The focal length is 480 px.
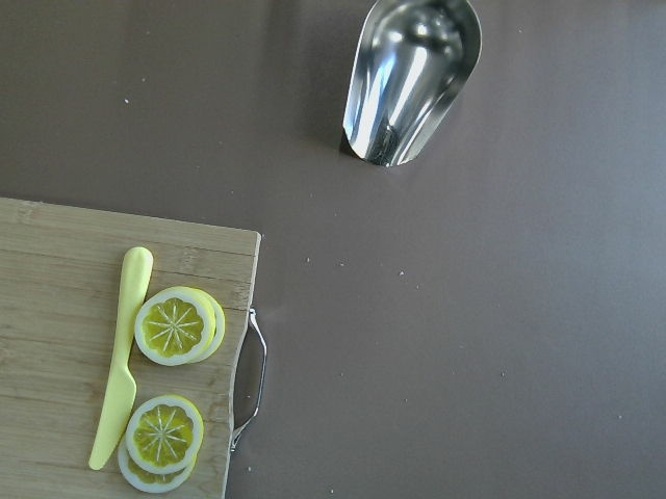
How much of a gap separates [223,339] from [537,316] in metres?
0.268

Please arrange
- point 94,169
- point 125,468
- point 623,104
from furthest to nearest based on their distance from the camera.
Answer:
point 623,104
point 94,169
point 125,468

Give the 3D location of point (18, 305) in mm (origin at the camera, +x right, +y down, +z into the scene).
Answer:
(-249, 45, 378)

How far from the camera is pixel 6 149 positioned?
403 millimetres

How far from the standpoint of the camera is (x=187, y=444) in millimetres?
370

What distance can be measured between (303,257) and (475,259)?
150mm

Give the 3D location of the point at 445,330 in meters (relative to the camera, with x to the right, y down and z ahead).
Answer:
(0.096, 0.071, 0.413)

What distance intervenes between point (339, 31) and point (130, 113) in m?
0.197

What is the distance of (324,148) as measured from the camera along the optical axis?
1.378 feet

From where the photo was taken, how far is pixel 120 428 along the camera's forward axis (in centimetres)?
37.1

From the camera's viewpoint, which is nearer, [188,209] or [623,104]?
[188,209]

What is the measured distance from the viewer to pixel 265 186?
41.4 centimetres

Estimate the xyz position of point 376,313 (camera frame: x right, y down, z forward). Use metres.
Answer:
(0.036, 0.056, 0.411)

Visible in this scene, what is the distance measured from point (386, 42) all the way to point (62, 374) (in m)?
0.374

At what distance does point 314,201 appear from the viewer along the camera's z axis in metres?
0.416

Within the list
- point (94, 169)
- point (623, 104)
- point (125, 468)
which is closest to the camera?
point (125, 468)

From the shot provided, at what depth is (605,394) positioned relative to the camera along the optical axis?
1.367ft

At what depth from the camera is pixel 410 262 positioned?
0.416 m

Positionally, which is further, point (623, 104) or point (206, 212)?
point (623, 104)

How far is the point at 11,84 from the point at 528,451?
539 mm

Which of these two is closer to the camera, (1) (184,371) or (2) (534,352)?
(1) (184,371)

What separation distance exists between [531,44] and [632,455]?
37.5 cm

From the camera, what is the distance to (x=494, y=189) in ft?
1.398
